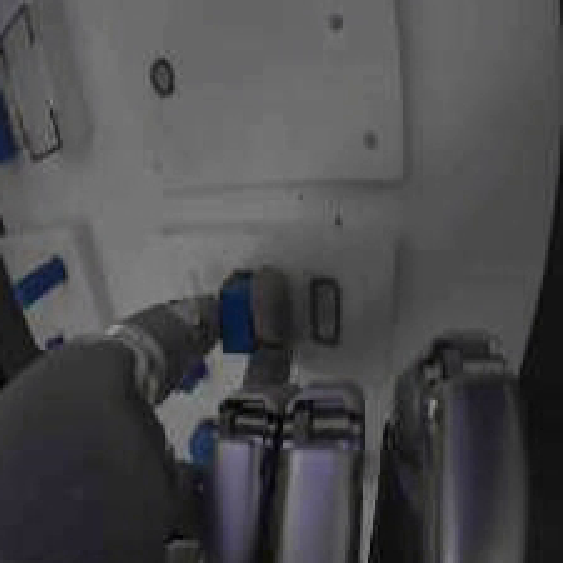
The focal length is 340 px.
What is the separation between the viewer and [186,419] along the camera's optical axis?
0.707 feet

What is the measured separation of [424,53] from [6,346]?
1.632 feet

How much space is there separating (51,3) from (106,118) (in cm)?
6.1

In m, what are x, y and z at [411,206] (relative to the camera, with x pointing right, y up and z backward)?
(0.045, 0.021, -0.117)

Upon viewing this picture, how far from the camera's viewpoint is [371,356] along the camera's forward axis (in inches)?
5.21

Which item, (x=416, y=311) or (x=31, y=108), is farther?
(x=31, y=108)

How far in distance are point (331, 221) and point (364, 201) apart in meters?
0.014

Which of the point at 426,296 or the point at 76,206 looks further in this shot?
the point at 76,206

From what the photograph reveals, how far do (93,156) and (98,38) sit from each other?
0.053m

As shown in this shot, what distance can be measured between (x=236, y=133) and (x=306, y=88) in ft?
0.098

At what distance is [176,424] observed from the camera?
222 mm

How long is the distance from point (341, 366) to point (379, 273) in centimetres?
3.7

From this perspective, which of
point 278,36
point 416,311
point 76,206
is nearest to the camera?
point 278,36

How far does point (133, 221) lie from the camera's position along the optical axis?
17.2cm

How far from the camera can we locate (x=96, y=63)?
14.5 centimetres

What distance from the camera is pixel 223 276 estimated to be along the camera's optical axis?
149 mm

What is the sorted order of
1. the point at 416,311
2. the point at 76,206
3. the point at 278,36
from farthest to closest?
the point at 76,206 > the point at 416,311 > the point at 278,36

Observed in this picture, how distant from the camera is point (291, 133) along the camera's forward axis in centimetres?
11.6

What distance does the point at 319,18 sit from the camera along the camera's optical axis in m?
0.099

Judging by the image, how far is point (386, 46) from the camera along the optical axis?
0.095 meters

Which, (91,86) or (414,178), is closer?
(414,178)

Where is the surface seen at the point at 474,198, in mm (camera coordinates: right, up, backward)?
(65, 23, -108)

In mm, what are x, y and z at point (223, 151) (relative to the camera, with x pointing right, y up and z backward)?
(-21, 40, -129)
